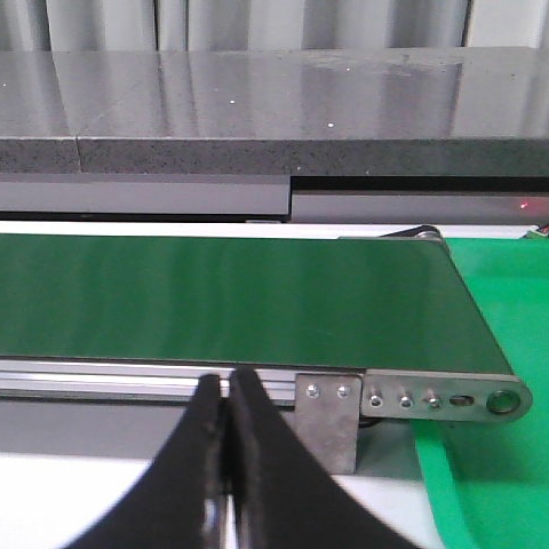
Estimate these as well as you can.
Query: How far away is the green conveyor belt seen at (159, 297) from the hand's fingertips? No need to be exact.
Result: Roughly 23 centimetres.
Query: How far away is the green tray seen at (524, 344) from the hand's fingertips? No need to be exact.
Result: Roughly 35 centimetres.
